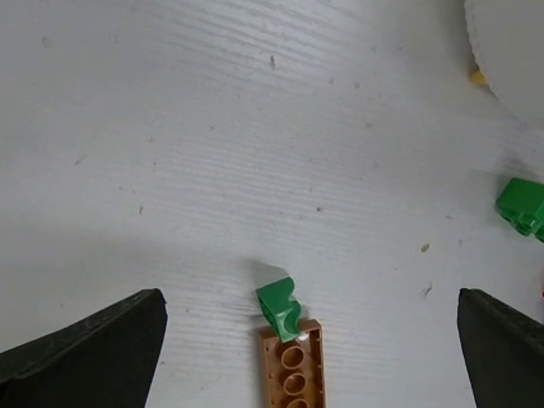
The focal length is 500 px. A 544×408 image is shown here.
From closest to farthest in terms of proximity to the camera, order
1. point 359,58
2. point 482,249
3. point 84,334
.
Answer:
point 84,334 < point 359,58 < point 482,249

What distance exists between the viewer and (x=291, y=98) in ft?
0.776

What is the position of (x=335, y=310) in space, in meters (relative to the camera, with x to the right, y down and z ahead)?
(0.035, 0.058, 0.267)

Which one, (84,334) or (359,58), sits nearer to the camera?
(84,334)

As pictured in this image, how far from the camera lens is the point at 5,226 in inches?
8.38

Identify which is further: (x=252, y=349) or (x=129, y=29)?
(x=252, y=349)

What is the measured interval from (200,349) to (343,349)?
0.263 ft

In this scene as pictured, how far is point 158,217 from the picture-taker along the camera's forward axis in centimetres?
23.0

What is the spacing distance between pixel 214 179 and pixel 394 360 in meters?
0.153

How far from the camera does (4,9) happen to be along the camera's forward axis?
199 millimetres

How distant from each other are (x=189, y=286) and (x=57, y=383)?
0.144 metres

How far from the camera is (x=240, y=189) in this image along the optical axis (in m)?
0.238

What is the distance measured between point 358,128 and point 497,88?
70mm

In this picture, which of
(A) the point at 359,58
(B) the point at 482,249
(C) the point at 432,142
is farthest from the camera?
(B) the point at 482,249

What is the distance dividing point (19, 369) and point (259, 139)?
0.162 metres

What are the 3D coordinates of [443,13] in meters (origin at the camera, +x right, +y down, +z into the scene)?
(0.087, -0.096, 0.250)

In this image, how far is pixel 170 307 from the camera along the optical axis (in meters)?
0.240

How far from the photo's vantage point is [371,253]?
10.48 inches

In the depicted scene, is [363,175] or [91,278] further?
[363,175]

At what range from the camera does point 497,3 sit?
20.8 centimetres

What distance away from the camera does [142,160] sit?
0.732 feet

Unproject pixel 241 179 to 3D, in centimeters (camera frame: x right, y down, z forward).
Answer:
(-1.4, -1.1, 23.7)

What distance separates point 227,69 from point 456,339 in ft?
0.687
